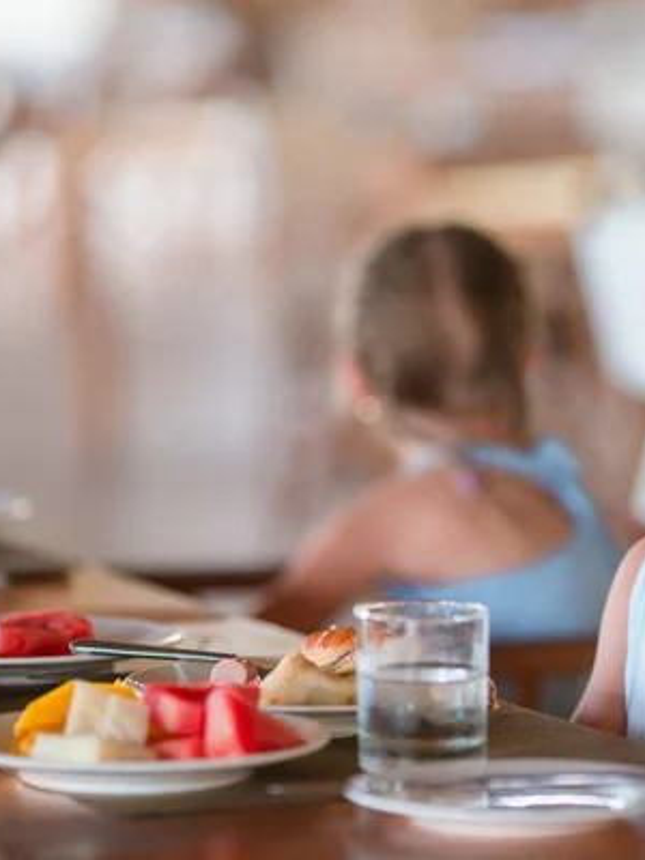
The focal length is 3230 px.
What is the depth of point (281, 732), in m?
1.69
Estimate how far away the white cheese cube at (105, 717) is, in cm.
166.6
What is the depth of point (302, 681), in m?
1.81
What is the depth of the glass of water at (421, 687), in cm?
171.6
